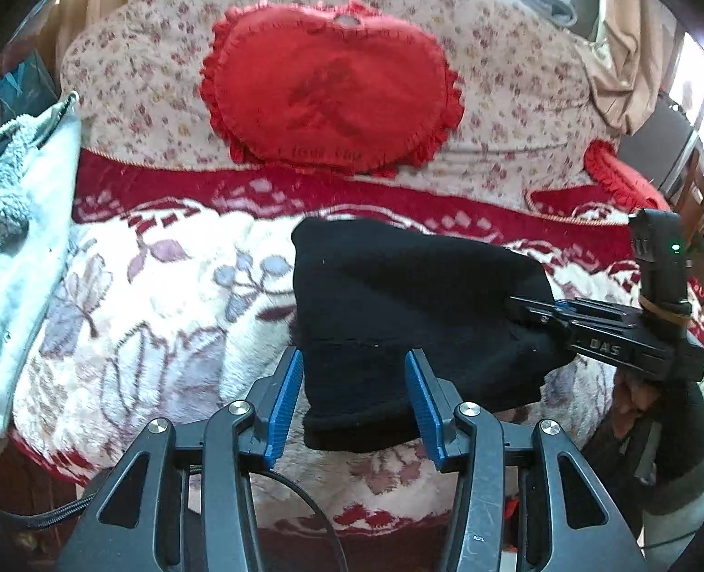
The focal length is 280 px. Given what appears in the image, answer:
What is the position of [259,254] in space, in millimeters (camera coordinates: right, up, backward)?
(-86, 30, -252)

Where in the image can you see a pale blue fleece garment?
(23,210)

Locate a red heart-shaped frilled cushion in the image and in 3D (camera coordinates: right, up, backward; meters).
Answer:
(329, 91), at (-0.033, 0.280, -0.335)

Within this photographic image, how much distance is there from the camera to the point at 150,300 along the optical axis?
0.204 metres

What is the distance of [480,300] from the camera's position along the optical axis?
195 mm

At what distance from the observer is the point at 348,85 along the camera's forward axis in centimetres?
33.2

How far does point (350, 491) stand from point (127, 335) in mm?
222

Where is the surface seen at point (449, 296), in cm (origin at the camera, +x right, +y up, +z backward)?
(6.8, -0.7, -18.8)

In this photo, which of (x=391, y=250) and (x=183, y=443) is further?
(x=391, y=250)

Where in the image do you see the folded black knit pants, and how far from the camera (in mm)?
[402, 320], 176 mm

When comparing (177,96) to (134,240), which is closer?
(134,240)

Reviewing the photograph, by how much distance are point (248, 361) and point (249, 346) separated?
0.012 meters

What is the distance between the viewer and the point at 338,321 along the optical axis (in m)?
0.166

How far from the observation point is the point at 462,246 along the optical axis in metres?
0.191

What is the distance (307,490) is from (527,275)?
0.246 meters

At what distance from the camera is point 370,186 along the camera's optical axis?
36.6 cm

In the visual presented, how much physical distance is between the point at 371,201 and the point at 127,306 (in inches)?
11.74

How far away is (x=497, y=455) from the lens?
0.055 meters

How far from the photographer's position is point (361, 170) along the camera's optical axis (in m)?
0.448
